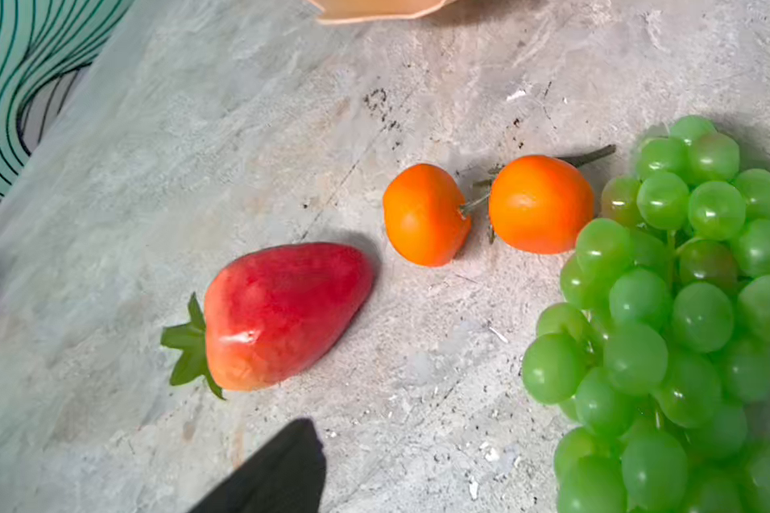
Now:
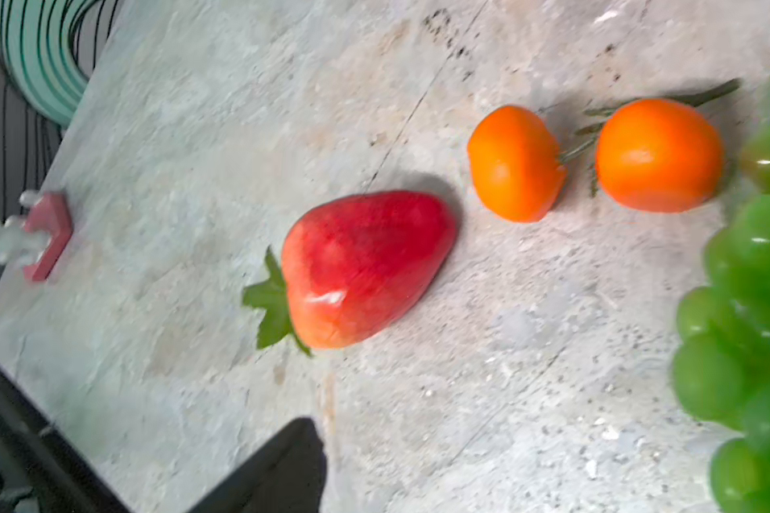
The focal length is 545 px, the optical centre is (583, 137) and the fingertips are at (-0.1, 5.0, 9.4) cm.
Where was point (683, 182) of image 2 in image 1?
[560, 224]
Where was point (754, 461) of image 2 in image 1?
[591, 441]
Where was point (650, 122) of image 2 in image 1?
[532, 172]
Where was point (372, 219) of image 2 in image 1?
[294, 265]
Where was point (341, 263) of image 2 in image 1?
[260, 304]
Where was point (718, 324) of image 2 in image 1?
[568, 330]
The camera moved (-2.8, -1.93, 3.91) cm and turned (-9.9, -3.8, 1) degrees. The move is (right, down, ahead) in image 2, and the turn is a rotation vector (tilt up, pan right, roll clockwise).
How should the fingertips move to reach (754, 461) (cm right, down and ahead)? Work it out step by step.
Match in image 1: (591, 441)
Lens distortion: small
Corrected for the turn = (591, 441) rotated by (9.9, 3.8, -1) degrees = (630, 328)
Shift in y = 328 - 461 = -133 px
Pixels from centre = 328 - 137 = 191 px
Depth = (focal length * move down - pixels from centre * move ahead) / shift = (545 * (-1.93) - 191 * 3.91) / (-133) = (-1051.85 - 746.81) / (-133) = -1798.66 / (-133) = 13.5 cm
Right of the camera ≈ 4.2 cm
Down from the camera ≈ 7.5 cm
Offset = (right, down, depth) - fingertips = (4.2, 7.5, 13.5) - (-0.1, 5.0, 9.4) = (4.3, 2.5, 4.1) cm
Between the fingers? no
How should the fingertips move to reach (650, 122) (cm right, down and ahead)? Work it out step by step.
Match in image 1: (532, 172)
Lens distortion: small
Corrected for the turn = (532, 172) rotated by (9.9, 3.8, -1) degrees = (568, 78)
Shift in x = 568 - 650 = -82 px
Pixels from centre = 568 - 583 = -15 px
Depth = (focal length * move right - pixels from centre * move ahead) / shift = (545 * (-2.8) - (-15) * 3.91) / (-82) = (-1526 - (-58.65)) / (-82) = -1467.35 / (-82) = 17.9 cm
Right of the camera = (x - centre x) * depth / focal length = (650 - 583) * 17.9 / 545 = 2.2 cm
Down from the camera = (y - centre y) * depth / focal length = (122 - 137) * 17.9 / 545 = -0.5 cm
Offset = (right, down, depth) - fingertips = (2.2, -0.5, 17.9) - (-0.1, 5.0, 9.4) = (2.3, -5.5, 8.5) cm
Between the fingers? no
